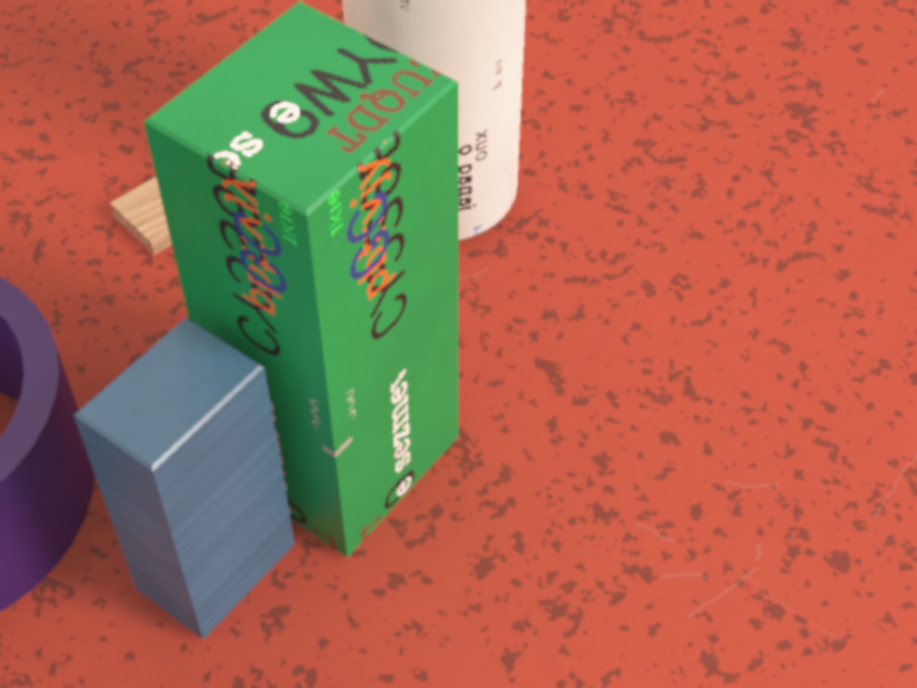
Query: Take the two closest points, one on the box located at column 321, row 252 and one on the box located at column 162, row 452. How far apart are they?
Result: 5 millimeters
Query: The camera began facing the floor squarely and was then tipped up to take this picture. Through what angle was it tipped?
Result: 38°
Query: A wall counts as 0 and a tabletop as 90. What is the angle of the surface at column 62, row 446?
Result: 0°
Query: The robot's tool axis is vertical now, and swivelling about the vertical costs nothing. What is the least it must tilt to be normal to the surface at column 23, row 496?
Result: 90°
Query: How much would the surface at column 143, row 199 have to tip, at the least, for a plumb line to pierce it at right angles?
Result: 0°
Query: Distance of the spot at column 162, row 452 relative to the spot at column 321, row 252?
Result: 60 millimeters
